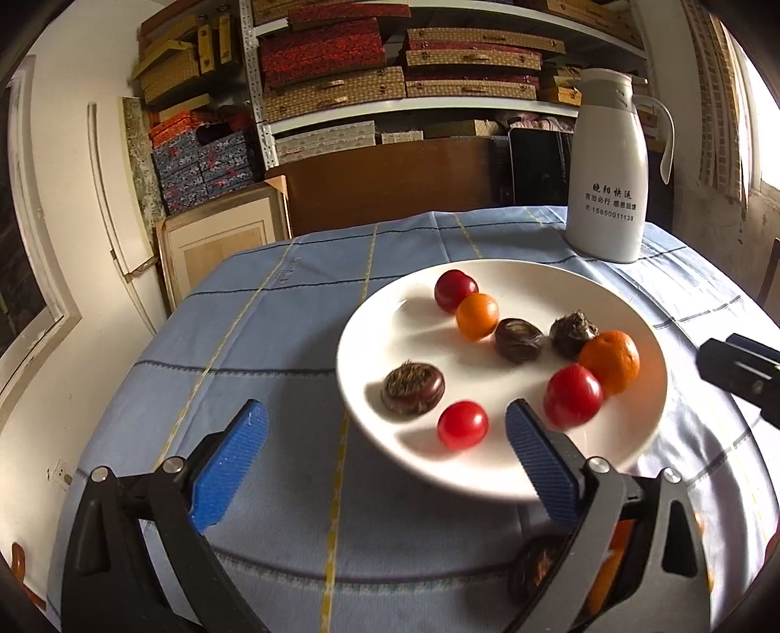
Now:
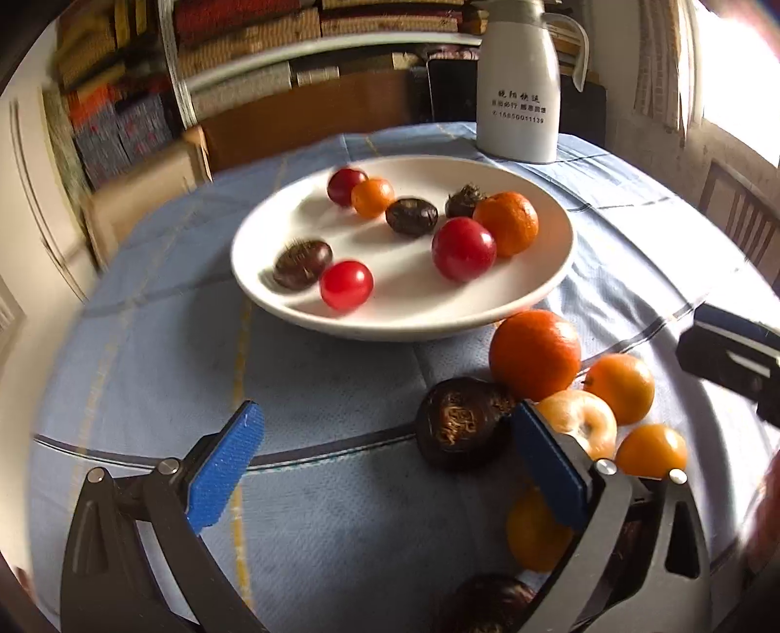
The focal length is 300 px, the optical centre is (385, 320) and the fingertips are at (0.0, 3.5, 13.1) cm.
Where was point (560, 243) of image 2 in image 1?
[655, 389]
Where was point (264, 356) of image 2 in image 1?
[364, 479]
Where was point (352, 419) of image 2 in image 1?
[451, 554]
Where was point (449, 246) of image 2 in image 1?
[562, 395]
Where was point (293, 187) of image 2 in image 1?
[397, 283]
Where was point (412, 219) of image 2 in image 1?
[521, 349]
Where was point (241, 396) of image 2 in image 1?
[338, 515]
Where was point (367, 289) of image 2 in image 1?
[483, 434]
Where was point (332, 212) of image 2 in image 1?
[436, 319]
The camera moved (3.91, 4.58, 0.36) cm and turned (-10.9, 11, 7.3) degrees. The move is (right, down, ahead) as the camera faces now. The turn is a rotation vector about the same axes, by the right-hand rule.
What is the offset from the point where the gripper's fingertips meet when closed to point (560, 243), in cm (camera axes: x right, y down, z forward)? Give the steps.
Same point in image 1: (655, 389)
Lens distortion: too large to triangulate
Depth by eye ≈ 17.1 cm
Right of the camera ≈ 11.7 cm
Down from the camera ≈ -5.1 cm
From the fingertips = (right, down, depth) - fingertips = (11.7, -5.1, 17.1) - (0.0, 3.5, 13.1) = (11.7, -8.6, 4.0) cm
Would closing now pinch that exact spot? no
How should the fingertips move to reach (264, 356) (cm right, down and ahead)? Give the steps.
Same point in image 1: (364, 479)
Lens distortion: too large to triangulate
Depth by eye ≈ 17.2 cm
Right of the camera ≈ -7.4 cm
Down from the camera ≈ 2.2 cm
From the fingertips = (right, down, depth) - fingertips = (-7.4, 2.2, 17.2) - (0.0, 3.5, 13.1) = (-7.4, -1.3, 4.1) cm
Would closing now pinch that exact spot? no
